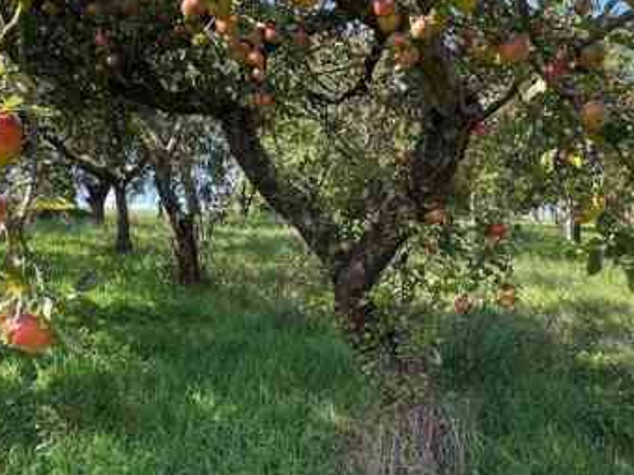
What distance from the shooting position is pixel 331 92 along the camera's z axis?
540 cm

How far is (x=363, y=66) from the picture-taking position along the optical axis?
4.22 metres

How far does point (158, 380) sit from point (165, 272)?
5.32m

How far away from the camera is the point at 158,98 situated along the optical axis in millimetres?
4255

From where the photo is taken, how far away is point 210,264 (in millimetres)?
11344

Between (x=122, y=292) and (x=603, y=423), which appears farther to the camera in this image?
(x=122, y=292)

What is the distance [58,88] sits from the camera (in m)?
4.04

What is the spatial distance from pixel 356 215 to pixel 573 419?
224 cm

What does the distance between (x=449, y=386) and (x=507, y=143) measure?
6.58ft

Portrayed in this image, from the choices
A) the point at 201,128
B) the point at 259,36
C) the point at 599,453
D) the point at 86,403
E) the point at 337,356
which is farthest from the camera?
the point at 201,128

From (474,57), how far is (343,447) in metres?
2.43

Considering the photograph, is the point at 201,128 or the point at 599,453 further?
the point at 201,128

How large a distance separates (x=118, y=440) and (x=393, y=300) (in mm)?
2046

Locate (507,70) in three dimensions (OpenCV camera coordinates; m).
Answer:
(1.00, -0.84, 3.24)

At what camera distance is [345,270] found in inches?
162

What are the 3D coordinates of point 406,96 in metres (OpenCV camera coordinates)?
(0.68, -1.02, 4.67)

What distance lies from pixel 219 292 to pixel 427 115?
5549 millimetres

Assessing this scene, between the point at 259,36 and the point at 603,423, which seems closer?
the point at 259,36

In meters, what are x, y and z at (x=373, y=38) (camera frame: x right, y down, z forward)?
(0.36, -1.23, 4.00)

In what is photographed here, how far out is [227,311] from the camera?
7.45 metres

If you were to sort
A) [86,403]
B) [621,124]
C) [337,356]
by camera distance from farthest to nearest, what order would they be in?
[337,356], [86,403], [621,124]

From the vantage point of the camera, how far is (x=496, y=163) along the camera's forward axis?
5.11 meters

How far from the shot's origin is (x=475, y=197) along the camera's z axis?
4.66 m
